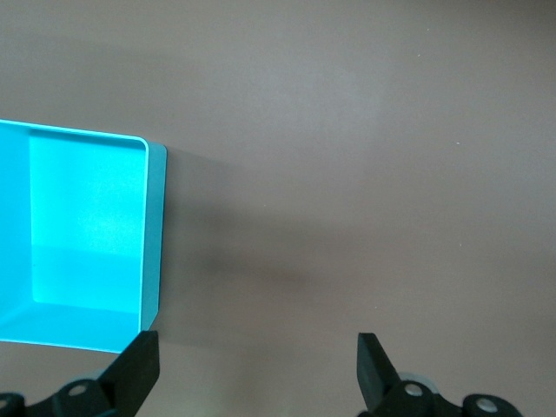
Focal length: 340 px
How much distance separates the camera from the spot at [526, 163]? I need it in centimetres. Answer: 54.6 centimetres
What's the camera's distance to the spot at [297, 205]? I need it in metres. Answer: 0.561 metres
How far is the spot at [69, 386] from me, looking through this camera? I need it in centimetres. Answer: 10.4 centimetres
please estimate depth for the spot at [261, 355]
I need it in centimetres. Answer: 61.5 centimetres
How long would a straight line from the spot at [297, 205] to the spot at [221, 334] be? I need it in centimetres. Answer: 27.1 centimetres
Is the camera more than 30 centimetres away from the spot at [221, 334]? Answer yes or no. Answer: yes
